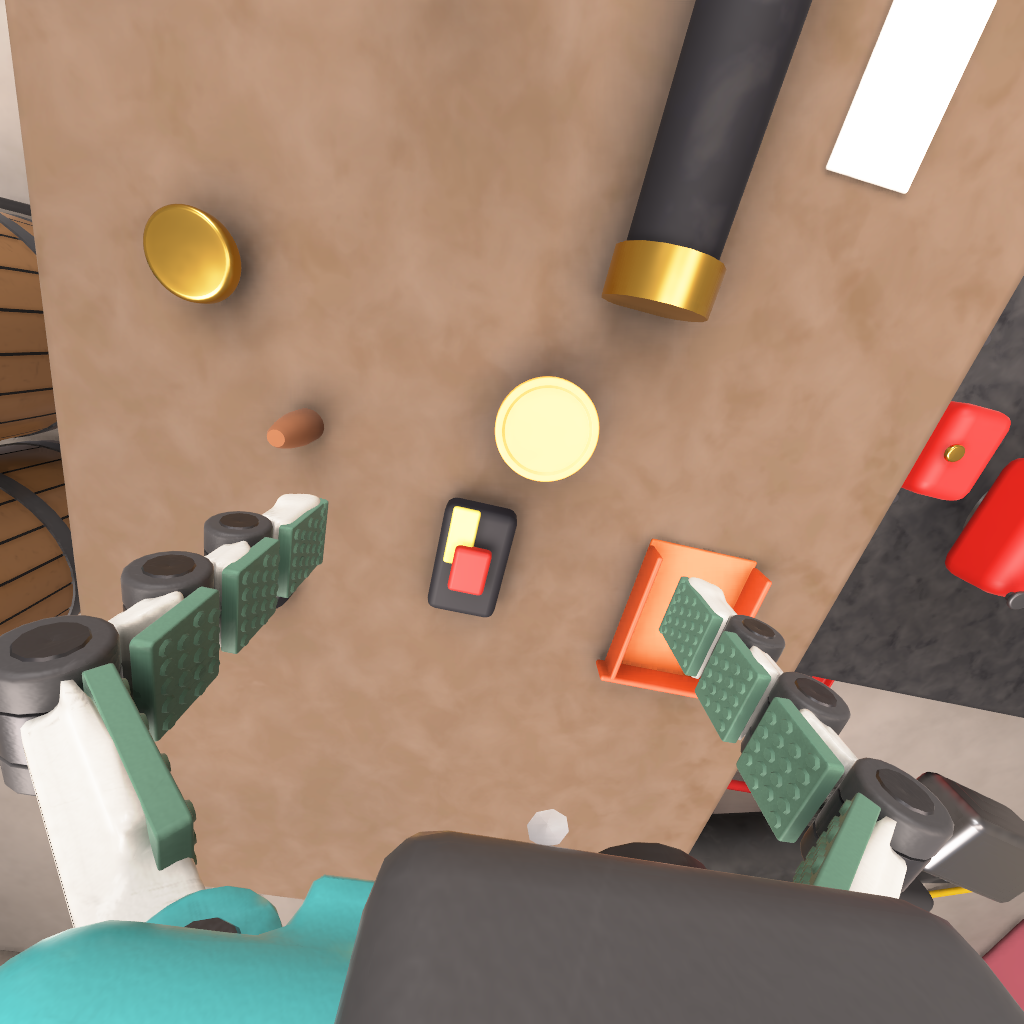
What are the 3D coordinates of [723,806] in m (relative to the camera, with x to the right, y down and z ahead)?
(0.780, 1.086, 1.647)

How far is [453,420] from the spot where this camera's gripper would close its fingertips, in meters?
0.229

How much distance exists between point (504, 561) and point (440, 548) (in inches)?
2.12

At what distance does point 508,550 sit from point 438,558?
0.192 ft

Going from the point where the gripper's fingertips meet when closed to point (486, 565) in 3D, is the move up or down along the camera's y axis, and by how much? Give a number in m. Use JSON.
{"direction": "down", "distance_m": 0.024}

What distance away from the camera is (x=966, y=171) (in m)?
0.298

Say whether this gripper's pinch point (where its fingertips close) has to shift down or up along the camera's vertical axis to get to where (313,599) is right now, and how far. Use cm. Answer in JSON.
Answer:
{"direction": "down", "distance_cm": 6.2}

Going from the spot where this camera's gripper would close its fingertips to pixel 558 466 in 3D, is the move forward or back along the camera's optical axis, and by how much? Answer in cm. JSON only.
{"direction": "forward", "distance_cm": 17.0}

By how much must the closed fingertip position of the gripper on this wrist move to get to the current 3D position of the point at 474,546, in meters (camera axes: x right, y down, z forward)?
(-0.028, 0.010, 0.216)

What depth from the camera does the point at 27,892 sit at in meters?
1.787

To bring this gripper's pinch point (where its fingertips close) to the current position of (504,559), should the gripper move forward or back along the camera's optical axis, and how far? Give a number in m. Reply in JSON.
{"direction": "forward", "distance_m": 0.222}

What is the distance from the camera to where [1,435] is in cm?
72.6

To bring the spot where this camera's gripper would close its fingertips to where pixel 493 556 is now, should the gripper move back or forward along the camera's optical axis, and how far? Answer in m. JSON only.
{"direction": "forward", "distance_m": 0.219}

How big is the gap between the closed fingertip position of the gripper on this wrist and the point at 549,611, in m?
0.283

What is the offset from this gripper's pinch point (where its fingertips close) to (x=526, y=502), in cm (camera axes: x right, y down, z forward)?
(1.5, -2.7, 23.1)

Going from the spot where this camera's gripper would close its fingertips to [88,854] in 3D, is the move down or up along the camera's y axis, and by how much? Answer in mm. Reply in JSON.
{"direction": "down", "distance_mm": 20}

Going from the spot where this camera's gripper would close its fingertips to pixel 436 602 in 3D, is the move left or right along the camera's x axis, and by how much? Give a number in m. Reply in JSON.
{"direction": "left", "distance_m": 0.062}

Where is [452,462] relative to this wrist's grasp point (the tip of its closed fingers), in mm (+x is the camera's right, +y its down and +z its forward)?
(-46, -59, 218)

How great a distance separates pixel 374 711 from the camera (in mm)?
461

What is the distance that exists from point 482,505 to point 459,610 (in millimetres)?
95
